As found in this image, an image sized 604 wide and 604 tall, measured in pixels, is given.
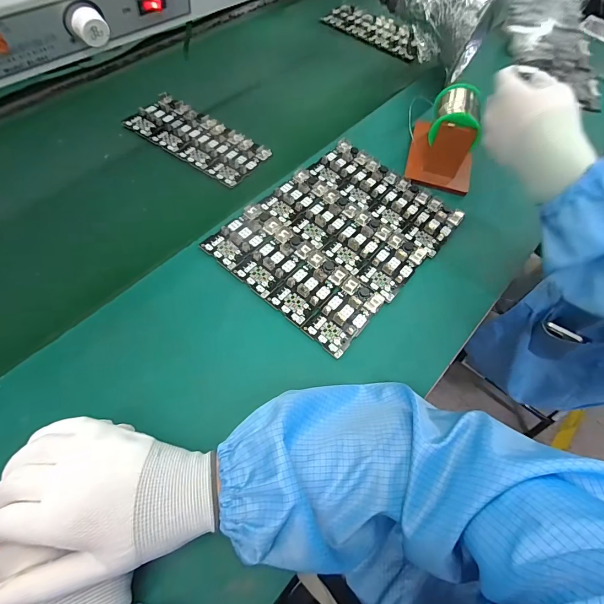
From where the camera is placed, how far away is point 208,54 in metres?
0.66

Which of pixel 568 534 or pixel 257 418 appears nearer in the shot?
pixel 568 534

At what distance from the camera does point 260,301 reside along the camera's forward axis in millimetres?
420

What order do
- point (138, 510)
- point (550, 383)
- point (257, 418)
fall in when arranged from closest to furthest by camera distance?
point (138, 510)
point (257, 418)
point (550, 383)

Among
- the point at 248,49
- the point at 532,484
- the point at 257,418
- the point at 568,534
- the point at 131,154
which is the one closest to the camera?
the point at 568,534

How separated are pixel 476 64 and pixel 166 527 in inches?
32.30

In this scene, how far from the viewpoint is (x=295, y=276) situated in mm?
438

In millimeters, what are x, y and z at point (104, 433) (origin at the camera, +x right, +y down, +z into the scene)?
(-152, 103, 286)

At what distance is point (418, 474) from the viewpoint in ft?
0.93

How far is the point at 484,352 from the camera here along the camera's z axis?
2.784 ft

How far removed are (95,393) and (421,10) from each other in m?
0.73

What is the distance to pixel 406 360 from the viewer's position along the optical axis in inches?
15.48

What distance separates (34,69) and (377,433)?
1.560 feet

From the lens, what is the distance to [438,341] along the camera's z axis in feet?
1.35

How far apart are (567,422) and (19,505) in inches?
52.67

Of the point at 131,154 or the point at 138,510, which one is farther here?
the point at 131,154

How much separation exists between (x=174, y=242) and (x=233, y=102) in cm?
37.5

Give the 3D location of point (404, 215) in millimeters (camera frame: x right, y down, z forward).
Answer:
(149, -125, 485)

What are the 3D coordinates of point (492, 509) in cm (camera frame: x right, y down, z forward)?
(13.5, 14.5, 23.3)

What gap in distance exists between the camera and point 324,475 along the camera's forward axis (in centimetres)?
29.1

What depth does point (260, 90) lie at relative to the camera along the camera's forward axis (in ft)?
2.29

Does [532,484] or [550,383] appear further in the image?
[550,383]

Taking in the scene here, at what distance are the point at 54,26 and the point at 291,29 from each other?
0.52m
